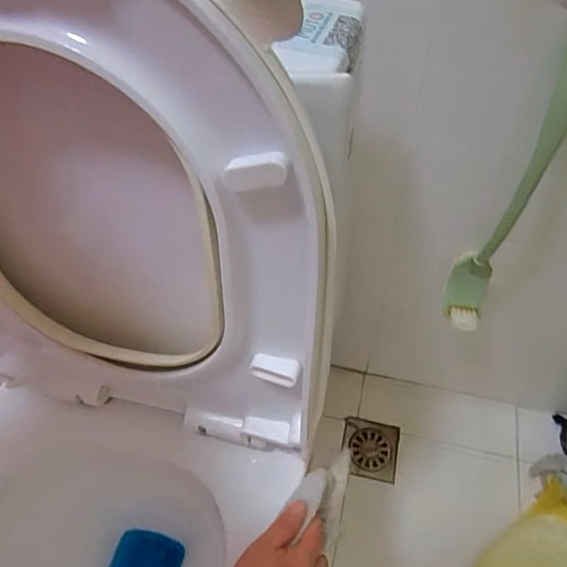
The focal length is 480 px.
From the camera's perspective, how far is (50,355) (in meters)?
0.525

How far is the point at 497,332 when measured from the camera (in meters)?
0.761

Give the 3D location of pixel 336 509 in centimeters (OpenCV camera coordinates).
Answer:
(5.7, 23.8, 52.1)

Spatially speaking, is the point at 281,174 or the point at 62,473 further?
the point at 62,473

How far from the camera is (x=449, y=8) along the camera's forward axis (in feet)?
1.336

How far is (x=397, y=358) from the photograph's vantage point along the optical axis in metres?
0.909

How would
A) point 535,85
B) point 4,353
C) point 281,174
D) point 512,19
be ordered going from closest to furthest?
1. point 281,174
2. point 512,19
3. point 535,85
4. point 4,353

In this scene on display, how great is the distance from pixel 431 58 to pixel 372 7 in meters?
0.080

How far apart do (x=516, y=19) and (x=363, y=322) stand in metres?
0.577

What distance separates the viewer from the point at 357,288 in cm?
85.1

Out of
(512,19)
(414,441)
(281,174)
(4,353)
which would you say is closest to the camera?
(281,174)

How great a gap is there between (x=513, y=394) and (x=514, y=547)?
0.831 feet

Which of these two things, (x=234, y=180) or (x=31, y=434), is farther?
(x=31, y=434)

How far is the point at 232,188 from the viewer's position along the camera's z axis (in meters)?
0.285

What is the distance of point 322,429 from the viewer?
3.054 feet

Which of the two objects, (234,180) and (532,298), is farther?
(532,298)

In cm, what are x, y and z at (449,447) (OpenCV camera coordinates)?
(31.1, 30.3, 89.8)

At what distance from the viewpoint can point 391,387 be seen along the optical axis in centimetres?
95.9

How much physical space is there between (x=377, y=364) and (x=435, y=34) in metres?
0.646

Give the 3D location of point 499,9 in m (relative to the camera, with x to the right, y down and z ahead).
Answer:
(0.185, -0.234, 0.388)

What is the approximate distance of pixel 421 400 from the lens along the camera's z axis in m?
0.947

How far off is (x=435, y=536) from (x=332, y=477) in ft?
1.248

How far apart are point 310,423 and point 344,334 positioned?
0.462 meters
